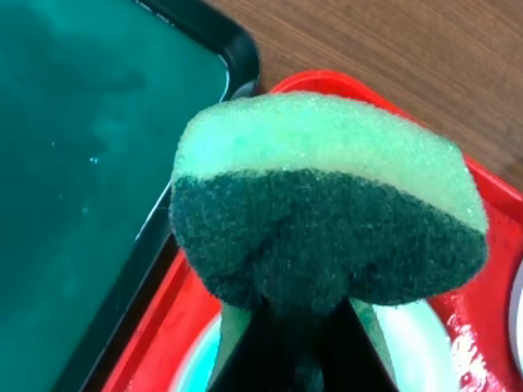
### Pushed sideways the long way to the frame's border, which border does the red tray seen at (471, 309) hit, left or right?
Left

### In a per-half count of items, which half's total, right or left, does the red tray seen at (471, 309) add to?
Right

